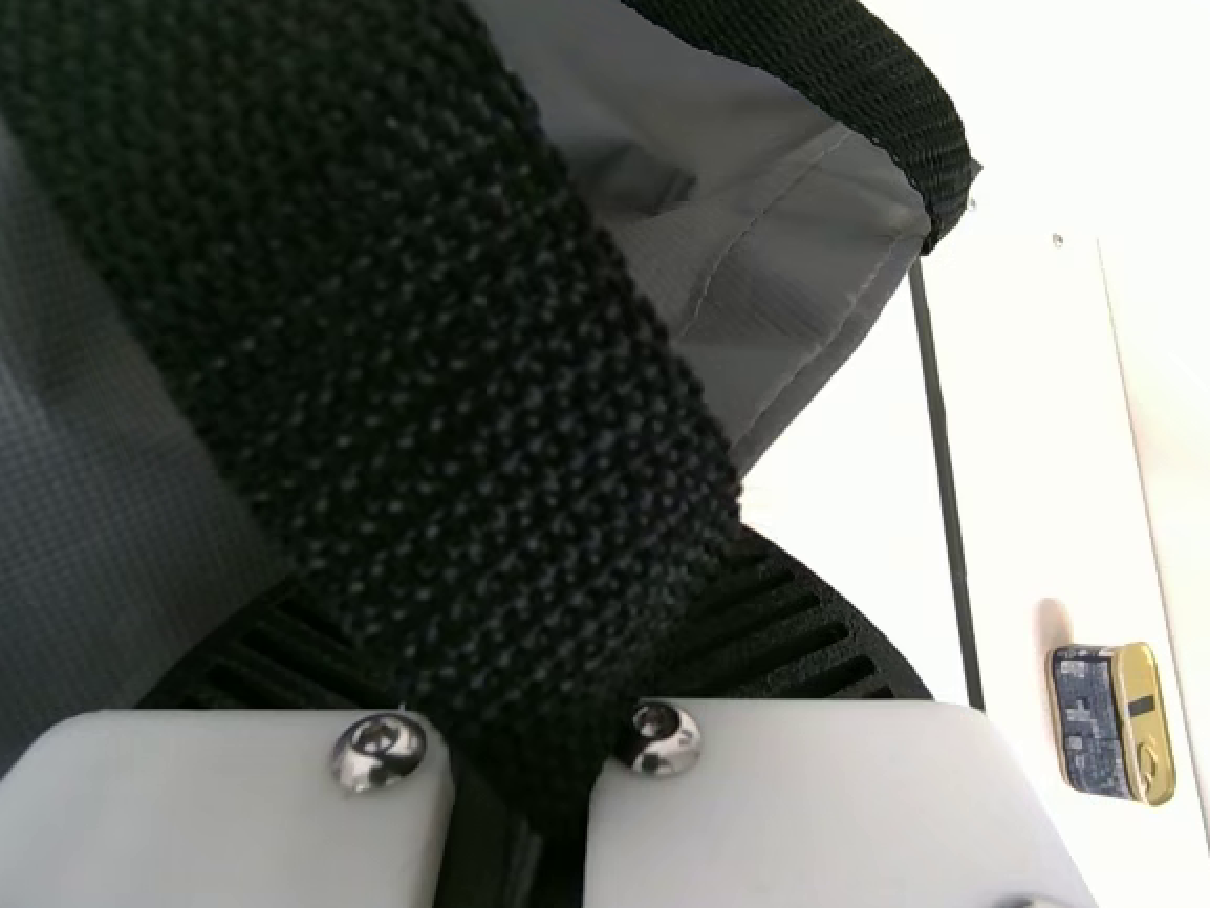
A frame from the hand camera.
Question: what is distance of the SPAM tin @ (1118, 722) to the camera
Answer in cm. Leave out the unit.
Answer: 49.5

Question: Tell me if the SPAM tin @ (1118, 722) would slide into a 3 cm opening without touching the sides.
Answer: no

